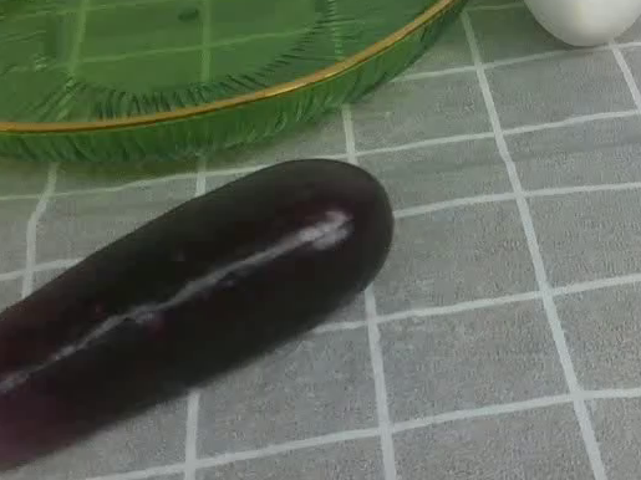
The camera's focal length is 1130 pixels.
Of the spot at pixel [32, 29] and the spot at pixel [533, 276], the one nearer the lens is the spot at pixel [533, 276].
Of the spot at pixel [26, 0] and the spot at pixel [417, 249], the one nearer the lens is the spot at pixel [417, 249].
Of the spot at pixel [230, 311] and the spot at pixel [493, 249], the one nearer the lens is the spot at pixel [230, 311].
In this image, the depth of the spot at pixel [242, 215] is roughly 287 millimetres.
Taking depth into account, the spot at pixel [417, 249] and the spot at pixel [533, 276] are 36 millimetres apart.
